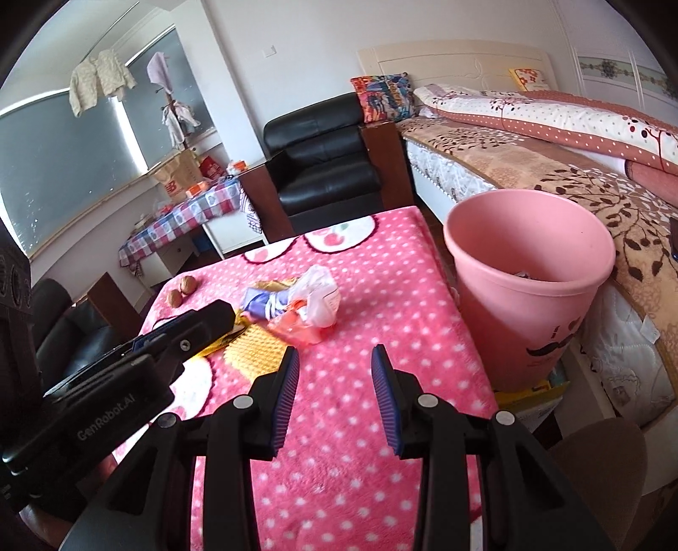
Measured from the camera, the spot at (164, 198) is 1.91 metres away.
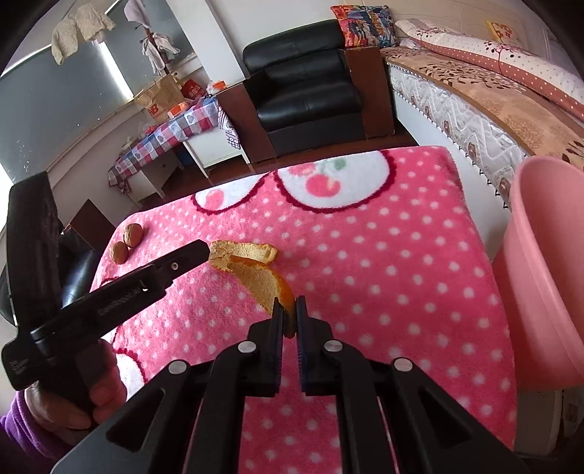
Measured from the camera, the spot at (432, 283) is 0.12 metres away.
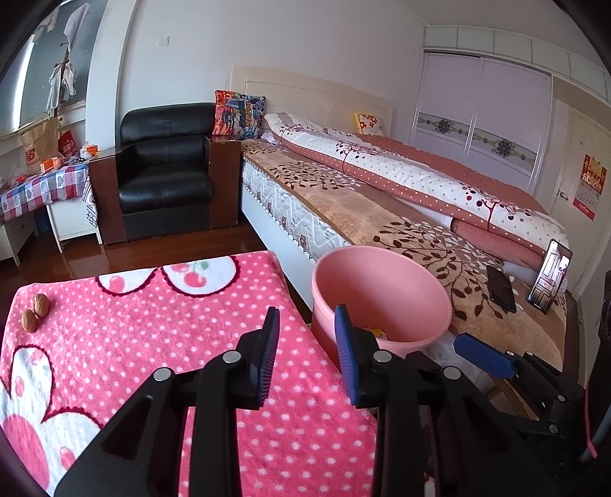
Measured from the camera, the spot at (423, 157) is 1.41 metres away.
